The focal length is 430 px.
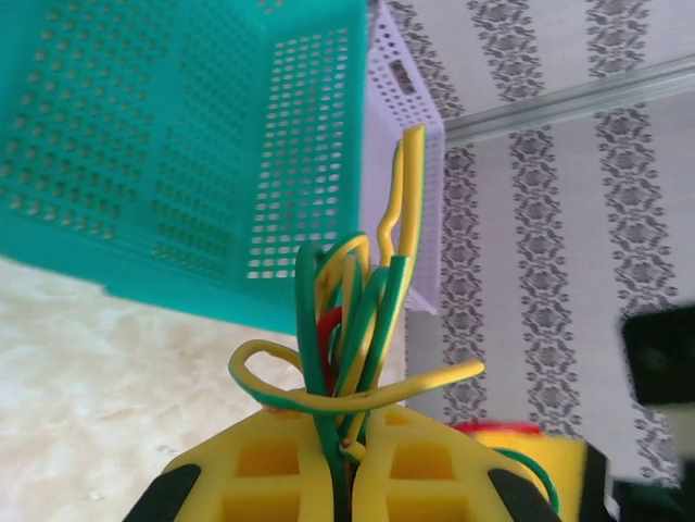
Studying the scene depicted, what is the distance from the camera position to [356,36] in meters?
0.407

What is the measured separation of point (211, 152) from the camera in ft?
1.182

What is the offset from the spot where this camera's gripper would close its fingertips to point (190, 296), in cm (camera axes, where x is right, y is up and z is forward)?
(-7.2, 1.9, 11.0)

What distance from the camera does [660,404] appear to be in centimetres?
17.1

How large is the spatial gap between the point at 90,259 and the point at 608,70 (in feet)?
2.528

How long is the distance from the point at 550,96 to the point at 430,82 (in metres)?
0.206

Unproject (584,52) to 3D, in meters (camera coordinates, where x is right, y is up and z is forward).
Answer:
(0.361, 0.313, 0.624)

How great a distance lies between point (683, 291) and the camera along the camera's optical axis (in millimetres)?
583

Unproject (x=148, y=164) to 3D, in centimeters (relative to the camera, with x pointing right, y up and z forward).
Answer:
(-13.9, 7.2, 30.7)

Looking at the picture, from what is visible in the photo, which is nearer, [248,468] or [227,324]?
[248,468]

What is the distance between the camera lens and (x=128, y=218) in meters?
0.289

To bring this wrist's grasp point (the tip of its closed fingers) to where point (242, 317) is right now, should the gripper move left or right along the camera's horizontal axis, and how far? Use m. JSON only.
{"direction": "left", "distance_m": 0.054}

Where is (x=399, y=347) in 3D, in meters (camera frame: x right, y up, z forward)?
(0.092, -0.129, 0.667)

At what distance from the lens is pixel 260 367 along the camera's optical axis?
39.2cm

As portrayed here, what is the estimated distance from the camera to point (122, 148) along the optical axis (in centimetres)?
29.0

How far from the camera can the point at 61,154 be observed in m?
0.255

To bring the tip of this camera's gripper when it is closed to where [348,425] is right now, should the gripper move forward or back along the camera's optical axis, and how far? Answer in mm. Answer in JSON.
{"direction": "back", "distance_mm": 19}

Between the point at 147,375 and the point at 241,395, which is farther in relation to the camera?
the point at 241,395

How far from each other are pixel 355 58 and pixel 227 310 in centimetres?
28.9

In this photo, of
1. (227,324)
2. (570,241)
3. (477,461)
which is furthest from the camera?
(570,241)

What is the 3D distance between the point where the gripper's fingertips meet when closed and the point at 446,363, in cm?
67.1

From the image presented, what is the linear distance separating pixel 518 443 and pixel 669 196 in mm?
645

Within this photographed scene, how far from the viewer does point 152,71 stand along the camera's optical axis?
0.317m

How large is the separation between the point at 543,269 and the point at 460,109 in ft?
1.043

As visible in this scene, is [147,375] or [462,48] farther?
[462,48]

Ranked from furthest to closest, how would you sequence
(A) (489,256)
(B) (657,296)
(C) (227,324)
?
(A) (489,256), (B) (657,296), (C) (227,324)

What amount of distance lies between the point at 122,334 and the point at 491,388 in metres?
0.577
